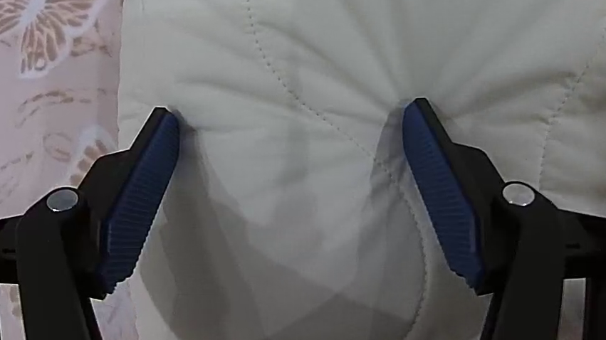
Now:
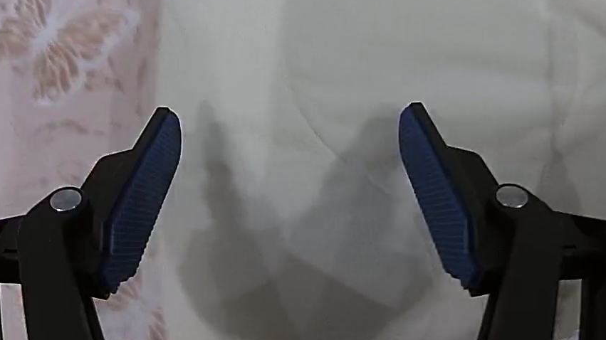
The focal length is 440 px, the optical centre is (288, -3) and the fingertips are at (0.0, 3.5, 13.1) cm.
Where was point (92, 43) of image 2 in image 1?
[79, 8]
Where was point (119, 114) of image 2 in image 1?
[104, 80]
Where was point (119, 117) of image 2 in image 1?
[105, 82]
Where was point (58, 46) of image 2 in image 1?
[45, 16]
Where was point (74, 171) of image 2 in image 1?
[60, 145]
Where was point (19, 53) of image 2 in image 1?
[9, 27]
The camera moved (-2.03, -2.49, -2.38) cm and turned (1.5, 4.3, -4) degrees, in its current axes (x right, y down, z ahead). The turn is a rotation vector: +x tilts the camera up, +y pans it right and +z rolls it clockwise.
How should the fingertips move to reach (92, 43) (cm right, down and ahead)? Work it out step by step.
Match in image 1: (79, 8)
Lens distortion: noticeable, but triangulation still works here
With the camera's turn undone = (79, 8) rotated by (-1.5, -4.3, 4) degrees = (36, 4)
Parallax in x = 36 − 92 = -56 px
Pixels from centre = 36 − 288 = -252 px
Depth = (focal length × move right − pixels from centre × move ahead) / parallax = (440 × (-2.03) − (-252) × (-2.38)) / (-56) = (-893.2 − 599.76) / (-56) = -1492.96 / (-56) = 26.7 cm
Right of the camera ≈ -12.8 cm
Down from the camera ≈ 3.0 cm
Offset = (right, down, depth) − fingertips = (-12.8, 3.0, 26.7) − (0.0, 3.5, 13.1) = (-12.8, -0.5, 13.6) cm
Between the fingers? no
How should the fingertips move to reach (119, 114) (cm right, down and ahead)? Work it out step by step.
Match in image 1: (104, 80)
Lens distortion: noticeable, but triangulation still works here
With the camera's turn undone = (104, 80) rotated by (-1.5, -4.3, 4) degrees = (57, 80)
Parallax in x = 57 − 119 = -62 px
Pixels from centre = 57 − 288 = -231 px
Depth = (focal length × move right − pixels from centre × move ahead) / parallax = (440 × (-2.03) − (-231) × (-2.38)) / (-62) = (-893.2 − 549.78) / (-62) = -1442.98 / (-62) = 23.3 cm
Right of the camera ≈ -9.7 cm
Down from the camera ≈ 6.7 cm
Offset = (right, down, depth) − fingertips = (-9.7, 6.7, 23.3) − (0.0, 3.5, 13.1) = (-9.7, 3.2, 10.2) cm
Between the fingers? no
